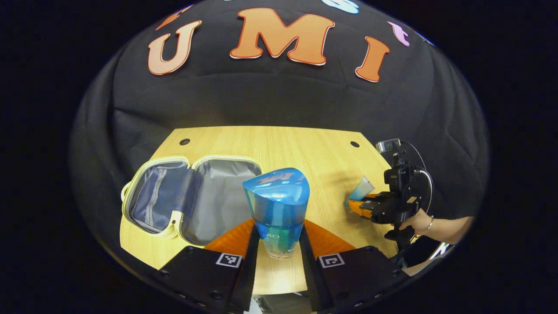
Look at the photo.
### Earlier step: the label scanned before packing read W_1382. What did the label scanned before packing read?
W_1382

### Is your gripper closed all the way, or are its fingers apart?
Its fingers are apart

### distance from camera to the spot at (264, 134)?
About 68.2 cm.

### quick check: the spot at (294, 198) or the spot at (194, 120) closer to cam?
Closer: the spot at (294, 198)

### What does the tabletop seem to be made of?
Light-coloured wood

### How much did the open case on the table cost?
I can't tell its price from a photo.

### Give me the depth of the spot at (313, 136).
It's 72.0 cm away.

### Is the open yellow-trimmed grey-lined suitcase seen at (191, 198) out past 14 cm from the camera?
Yep.

